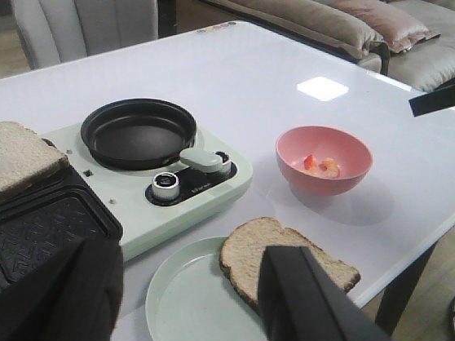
Query: the pink bowl, width
[A] 3 inches
[B] 5 inches
Result: B
Query: Give me the range from the camera to the green plate.
[A] 8 inches
[B] 17 inches
Result: B
